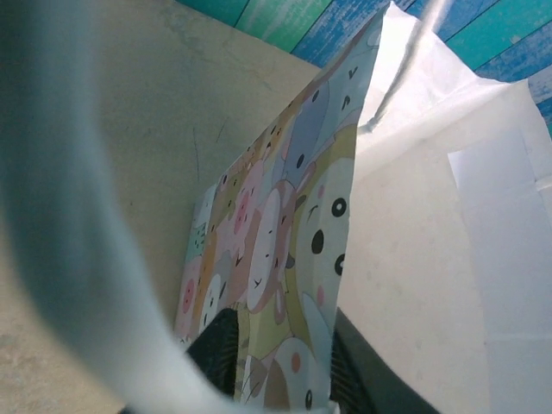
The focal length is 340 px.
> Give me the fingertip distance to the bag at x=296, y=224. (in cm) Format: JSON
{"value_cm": 3.6}
